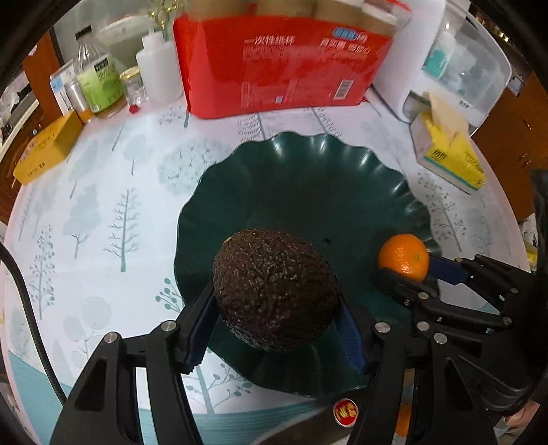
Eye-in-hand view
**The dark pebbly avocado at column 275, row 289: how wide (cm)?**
About 5.7 centimeters.

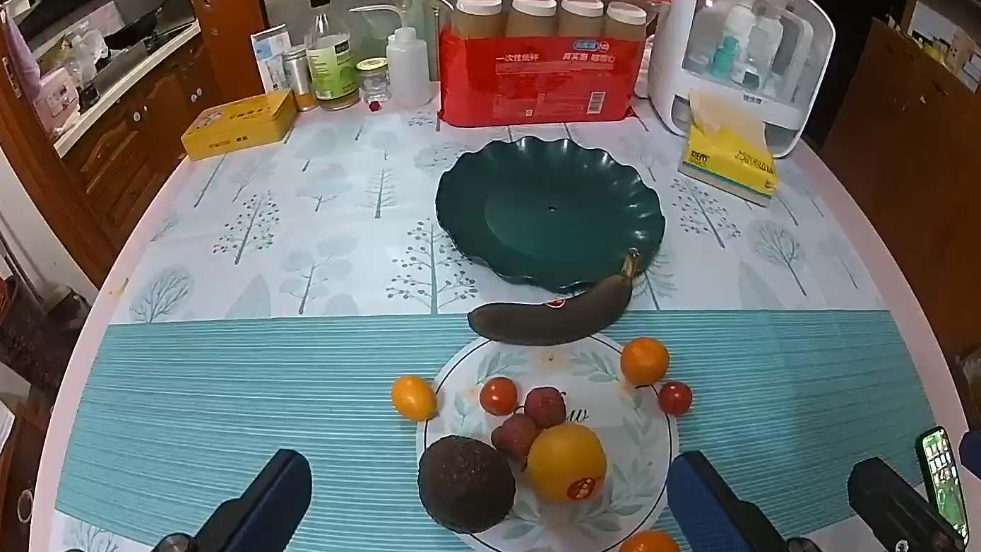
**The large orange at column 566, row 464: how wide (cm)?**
About 5.3 centimeters.

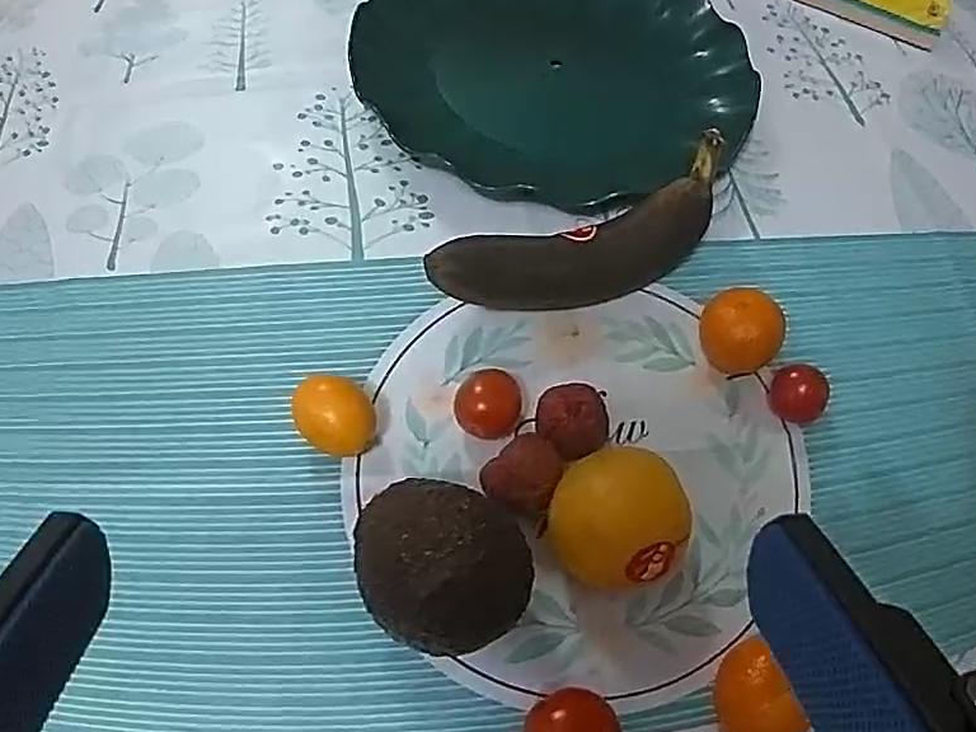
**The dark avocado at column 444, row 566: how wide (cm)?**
About 6.1 centimeters.

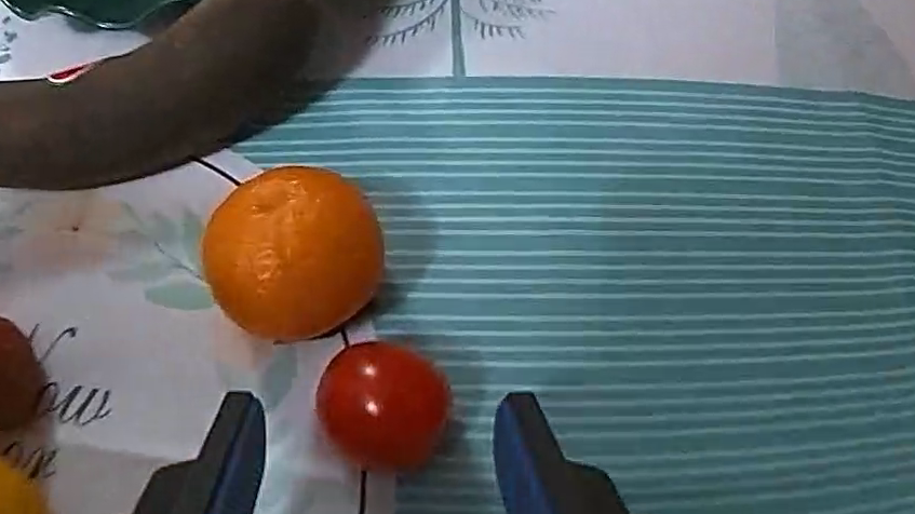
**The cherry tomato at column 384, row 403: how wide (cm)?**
About 2.8 centimeters.

